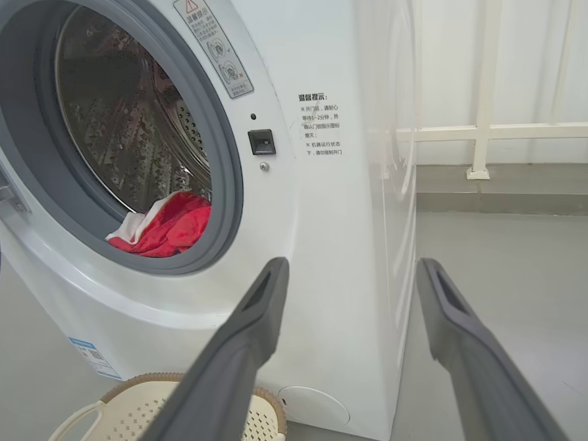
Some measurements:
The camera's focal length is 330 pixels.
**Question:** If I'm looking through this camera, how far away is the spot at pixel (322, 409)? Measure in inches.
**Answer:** approx. 17.9 inches

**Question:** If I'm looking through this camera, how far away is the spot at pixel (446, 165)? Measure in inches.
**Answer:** approx. 48.0 inches

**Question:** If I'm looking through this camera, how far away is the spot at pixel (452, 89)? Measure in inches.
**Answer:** approx. 42.5 inches

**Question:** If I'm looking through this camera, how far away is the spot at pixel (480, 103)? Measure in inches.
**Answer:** approx. 39.4 inches

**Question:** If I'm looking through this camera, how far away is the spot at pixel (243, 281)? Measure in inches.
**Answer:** approx. 16.0 inches

